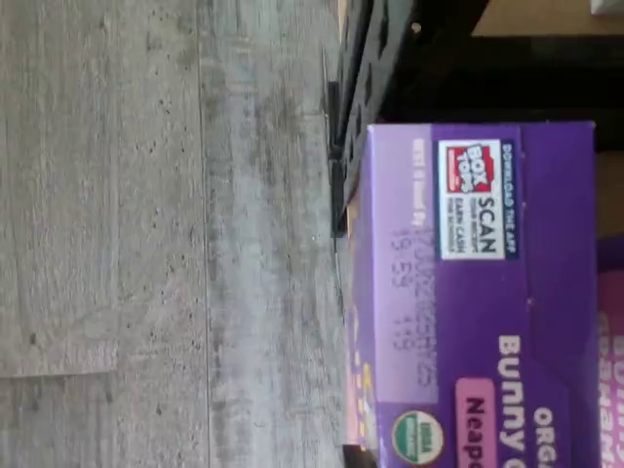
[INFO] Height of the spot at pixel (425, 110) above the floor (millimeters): 133
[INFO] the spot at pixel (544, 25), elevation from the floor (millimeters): 81
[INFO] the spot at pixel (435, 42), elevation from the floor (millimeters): 196
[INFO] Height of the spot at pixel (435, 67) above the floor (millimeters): 177
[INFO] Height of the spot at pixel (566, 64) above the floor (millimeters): 138
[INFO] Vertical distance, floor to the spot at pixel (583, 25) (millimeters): 82
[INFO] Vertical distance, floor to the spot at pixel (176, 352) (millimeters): 0
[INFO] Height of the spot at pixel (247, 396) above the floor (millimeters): 0
